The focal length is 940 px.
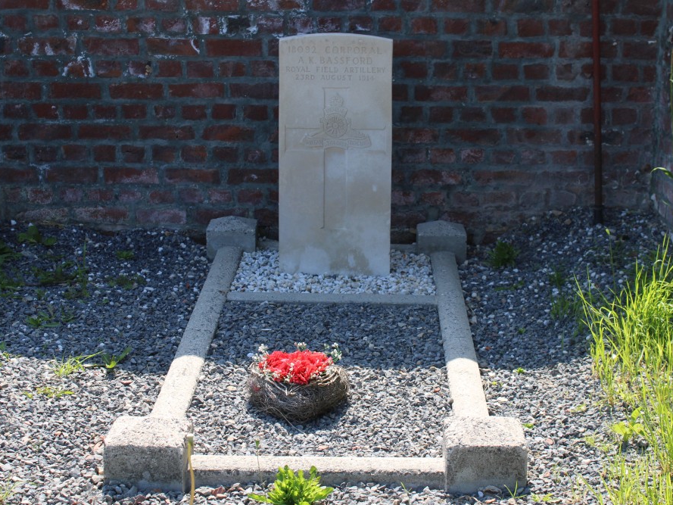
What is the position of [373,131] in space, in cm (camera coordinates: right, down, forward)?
(20, -66, 508)

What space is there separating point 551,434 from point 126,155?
127 inches

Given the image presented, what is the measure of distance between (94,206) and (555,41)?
9.63 feet

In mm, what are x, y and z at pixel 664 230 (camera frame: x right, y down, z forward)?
(1874, -126, 5341)

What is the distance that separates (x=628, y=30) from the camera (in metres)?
5.37

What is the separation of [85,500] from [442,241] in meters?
2.87

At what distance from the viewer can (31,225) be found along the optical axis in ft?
18.7

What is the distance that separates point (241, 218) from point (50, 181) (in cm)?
121

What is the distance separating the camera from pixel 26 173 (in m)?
5.74

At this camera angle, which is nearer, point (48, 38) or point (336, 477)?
point (336, 477)

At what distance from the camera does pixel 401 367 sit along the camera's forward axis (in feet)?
13.7

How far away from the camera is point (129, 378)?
418 cm

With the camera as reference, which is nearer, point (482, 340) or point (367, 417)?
point (367, 417)

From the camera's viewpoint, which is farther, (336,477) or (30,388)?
(30,388)

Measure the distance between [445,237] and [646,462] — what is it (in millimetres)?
2468

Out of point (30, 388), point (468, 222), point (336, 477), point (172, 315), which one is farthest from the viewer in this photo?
point (468, 222)

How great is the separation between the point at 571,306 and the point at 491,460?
1.57 m

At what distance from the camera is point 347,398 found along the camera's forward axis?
3.90m

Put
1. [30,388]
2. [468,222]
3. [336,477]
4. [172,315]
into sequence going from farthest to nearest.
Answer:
1. [468,222]
2. [172,315]
3. [30,388]
4. [336,477]

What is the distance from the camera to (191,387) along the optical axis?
154 inches

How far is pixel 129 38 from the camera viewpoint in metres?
5.49

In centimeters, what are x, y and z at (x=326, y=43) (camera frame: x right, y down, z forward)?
(-5, -112, 501)

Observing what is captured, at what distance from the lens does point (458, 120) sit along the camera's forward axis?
5541 millimetres
